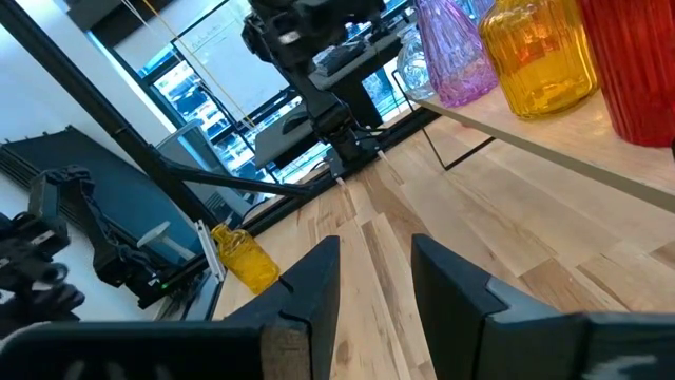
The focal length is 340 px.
For the TCP to aim directly at the red vase located at (629, 25), the required in-plane correction is 0.11 metres right and 0.07 metres up.
Aligning the claw with the tall pink-purple vase located at (462, 75) in the end effector's frame takes 0.10 metres right and 0.04 metres up.
For the fingertips to be even with the red vase located at (629, 25), the arm must advance 0.07 metres.
